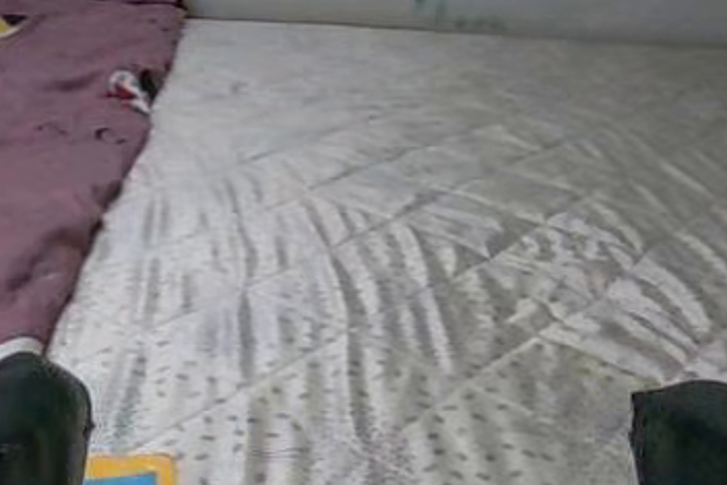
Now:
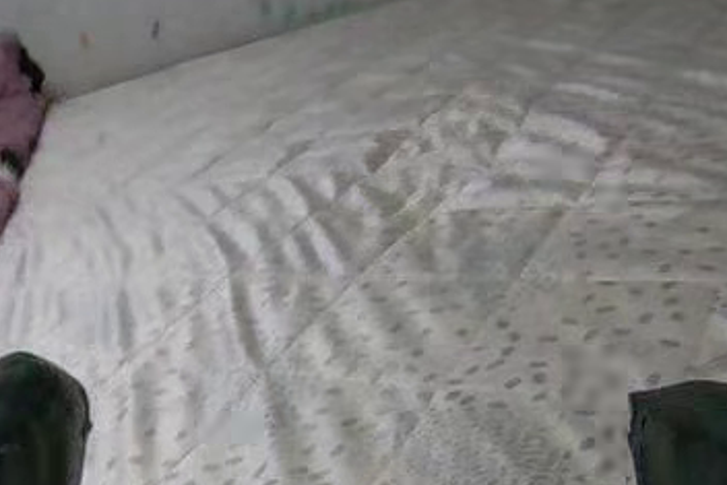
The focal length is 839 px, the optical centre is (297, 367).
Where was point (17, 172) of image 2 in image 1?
[150, 98]
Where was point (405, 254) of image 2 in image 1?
[510, 377]
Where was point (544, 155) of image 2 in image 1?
[651, 314]
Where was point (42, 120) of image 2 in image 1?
[178, 39]
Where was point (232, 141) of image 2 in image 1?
[364, 156]
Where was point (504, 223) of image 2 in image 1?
[603, 380]
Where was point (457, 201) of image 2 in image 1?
[565, 333]
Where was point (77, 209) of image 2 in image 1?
[207, 175]
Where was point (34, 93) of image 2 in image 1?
[177, 7]
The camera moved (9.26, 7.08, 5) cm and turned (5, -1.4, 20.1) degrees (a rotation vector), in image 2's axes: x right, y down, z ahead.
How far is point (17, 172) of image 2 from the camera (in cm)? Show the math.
Match in image 1: (150, 98)
Lens distortion: small
With the camera's turn undone = (150, 98) rotated by (-5, 1.4, -20.1) degrees = (105, 237)
Shift in x = 105 − 17 = 88 px
Pixels from centre = 105 − 297 = -192 px
Depth = (focal length × move right − pixels from centre × move ahead) ÷ shift = (839 × 9.26 − (-192) × 5) ÷ 88 = (7769.14 − (-960)) ÷ 88 = 8729.14 ÷ 88 = 99.2 cm
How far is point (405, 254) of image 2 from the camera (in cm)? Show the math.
Match in image 1: (510, 377)
Lens distortion: small
With the camera's turn undone = (510, 377) rotated by (-5, 1.4, -20.1) degrees = (535, 371)
Shift in x = 535 − 405 = 130 px
Pixels from centre = 535 − 297 = 238 px
Depth = (focal length × move right − pixels from centre × move ahead) ÷ shift = (839 × 9.26 − 238 × 5) ÷ 130 = (7769.14 − 1190) ÷ 130 = 6579.14 ÷ 130 = 50.6 cm
